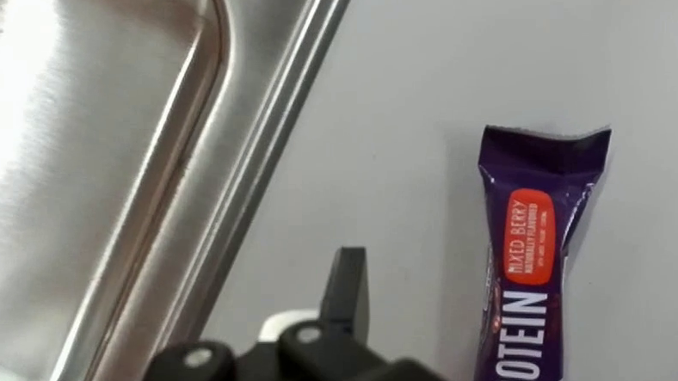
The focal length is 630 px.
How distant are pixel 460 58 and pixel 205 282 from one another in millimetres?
138

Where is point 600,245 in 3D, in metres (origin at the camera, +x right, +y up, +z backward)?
(0.110, -0.023, -0.254)

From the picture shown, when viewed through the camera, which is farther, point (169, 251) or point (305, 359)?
point (169, 251)

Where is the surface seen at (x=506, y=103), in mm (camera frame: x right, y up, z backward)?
(68, 35, -248)

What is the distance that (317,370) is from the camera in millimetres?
103

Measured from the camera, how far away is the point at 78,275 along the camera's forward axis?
279 millimetres

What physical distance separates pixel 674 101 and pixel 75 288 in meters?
0.261

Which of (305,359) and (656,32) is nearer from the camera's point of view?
(305,359)

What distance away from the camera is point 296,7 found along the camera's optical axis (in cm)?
24.6

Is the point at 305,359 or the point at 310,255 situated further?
the point at 310,255

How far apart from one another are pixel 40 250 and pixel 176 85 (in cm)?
9.1

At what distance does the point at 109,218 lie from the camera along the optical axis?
10.76 inches

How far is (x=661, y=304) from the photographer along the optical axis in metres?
0.256

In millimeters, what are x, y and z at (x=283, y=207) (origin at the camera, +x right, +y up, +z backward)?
(-22, -7, -261)

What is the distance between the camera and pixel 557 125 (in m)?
0.248

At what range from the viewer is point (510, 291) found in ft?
0.776

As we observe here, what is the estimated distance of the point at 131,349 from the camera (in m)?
0.272

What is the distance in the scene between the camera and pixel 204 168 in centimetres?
26.0

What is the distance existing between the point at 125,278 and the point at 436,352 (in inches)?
5.30
